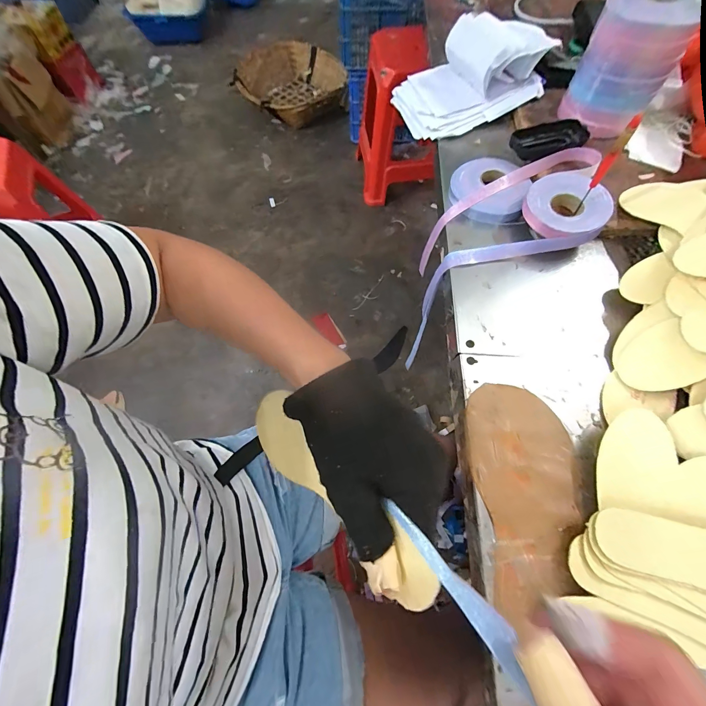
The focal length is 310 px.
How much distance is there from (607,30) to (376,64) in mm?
1158

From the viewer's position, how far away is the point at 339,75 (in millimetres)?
1820

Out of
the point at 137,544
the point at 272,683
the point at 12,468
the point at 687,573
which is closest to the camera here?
the point at 12,468

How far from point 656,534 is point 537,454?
10.2 centimetres

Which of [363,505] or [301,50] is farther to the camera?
[301,50]

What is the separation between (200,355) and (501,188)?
1058 millimetres

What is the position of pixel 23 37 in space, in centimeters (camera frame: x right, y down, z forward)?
(-156.1, -149.3, 148.6)

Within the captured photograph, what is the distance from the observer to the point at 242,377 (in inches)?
43.69

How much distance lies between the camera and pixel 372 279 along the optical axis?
1.293 meters

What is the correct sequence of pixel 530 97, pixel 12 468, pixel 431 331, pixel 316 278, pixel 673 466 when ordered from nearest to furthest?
1. pixel 12 468
2. pixel 673 466
3. pixel 530 97
4. pixel 431 331
5. pixel 316 278

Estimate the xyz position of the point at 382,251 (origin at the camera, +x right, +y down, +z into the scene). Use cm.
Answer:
(12.6, -43.2, 133.7)

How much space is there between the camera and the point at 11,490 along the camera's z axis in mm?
140

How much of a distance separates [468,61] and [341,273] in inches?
32.43

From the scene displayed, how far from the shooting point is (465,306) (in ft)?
1.328

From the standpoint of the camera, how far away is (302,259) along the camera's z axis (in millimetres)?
1393

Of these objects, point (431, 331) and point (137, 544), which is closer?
point (137, 544)

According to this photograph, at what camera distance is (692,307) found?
0.330 metres

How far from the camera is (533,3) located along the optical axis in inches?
27.95

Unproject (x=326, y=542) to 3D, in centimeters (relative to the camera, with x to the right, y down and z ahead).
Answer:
(-3.7, 26.8, 44.5)

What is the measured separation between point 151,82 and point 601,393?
9.129 ft

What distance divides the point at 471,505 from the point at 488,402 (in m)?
0.108

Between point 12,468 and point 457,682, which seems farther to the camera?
point 457,682

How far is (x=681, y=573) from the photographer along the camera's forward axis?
25.6 cm
